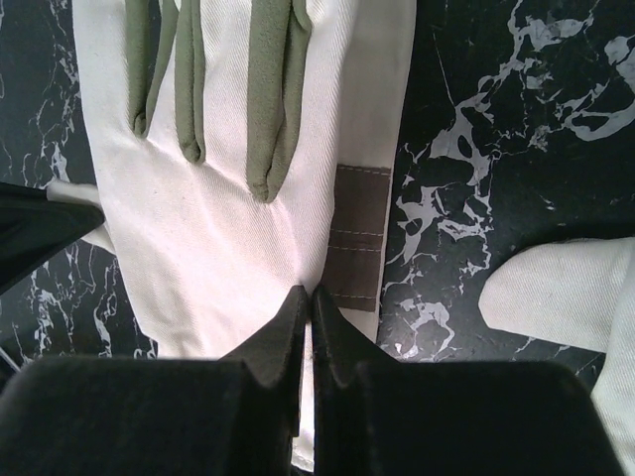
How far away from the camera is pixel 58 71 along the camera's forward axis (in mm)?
280

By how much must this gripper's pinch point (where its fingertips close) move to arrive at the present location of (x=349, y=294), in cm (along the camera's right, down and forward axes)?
(1.9, 0.7, 5.1)

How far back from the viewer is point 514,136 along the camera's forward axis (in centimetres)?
15.8

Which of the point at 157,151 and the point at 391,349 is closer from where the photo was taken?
the point at 157,151

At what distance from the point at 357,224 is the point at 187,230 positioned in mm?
78

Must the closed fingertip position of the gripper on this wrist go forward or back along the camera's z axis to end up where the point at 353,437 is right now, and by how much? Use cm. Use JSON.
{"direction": "back", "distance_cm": 11.4}

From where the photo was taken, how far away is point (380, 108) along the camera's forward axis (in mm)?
166

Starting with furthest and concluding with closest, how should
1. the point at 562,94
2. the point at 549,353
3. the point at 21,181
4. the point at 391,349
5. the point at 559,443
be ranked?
the point at 21,181
the point at 391,349
the point at 549,353
the point at 562,94
the point at 559,443

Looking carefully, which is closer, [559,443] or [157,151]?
[559,443]

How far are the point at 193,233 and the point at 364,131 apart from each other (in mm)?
86

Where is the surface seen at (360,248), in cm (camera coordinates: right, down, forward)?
(2.1, 0.3, 19.2)

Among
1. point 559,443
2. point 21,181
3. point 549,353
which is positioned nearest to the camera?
point 559,443

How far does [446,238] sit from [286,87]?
10.1cm

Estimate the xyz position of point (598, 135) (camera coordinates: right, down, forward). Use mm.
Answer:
(106, -40, 145)

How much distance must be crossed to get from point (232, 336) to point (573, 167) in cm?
16.9

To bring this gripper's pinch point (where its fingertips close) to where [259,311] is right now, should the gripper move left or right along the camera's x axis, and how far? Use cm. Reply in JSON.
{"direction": "left", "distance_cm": 2.4}

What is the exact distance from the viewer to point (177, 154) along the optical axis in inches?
6.27

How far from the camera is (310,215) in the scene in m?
0.14

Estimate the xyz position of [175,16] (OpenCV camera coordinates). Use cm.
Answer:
(-5.4, -8.5, 14.4)

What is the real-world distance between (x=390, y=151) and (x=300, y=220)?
0.06 metres

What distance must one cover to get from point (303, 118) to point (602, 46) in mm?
111

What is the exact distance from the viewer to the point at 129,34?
0.514ft

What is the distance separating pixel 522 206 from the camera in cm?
16.4

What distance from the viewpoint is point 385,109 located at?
0.17 metres

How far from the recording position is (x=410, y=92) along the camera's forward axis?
0.17 m

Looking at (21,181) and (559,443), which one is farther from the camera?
(21,181)

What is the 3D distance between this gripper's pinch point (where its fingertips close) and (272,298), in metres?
0.02
